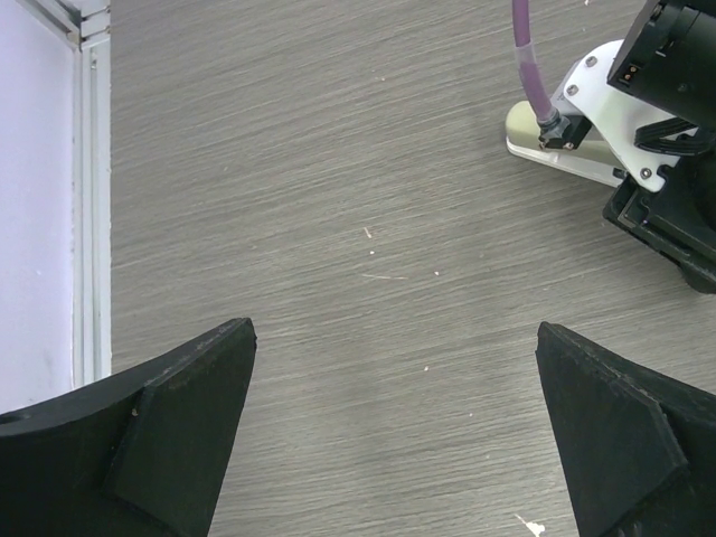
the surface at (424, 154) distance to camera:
0.401 meters
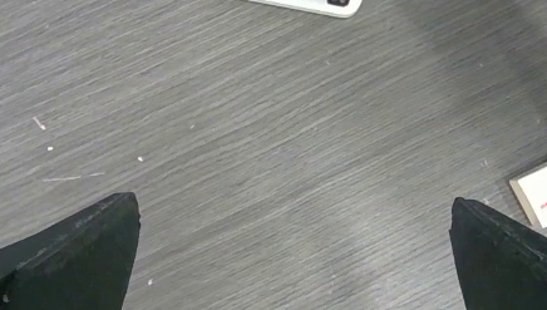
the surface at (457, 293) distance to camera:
0.311 meters
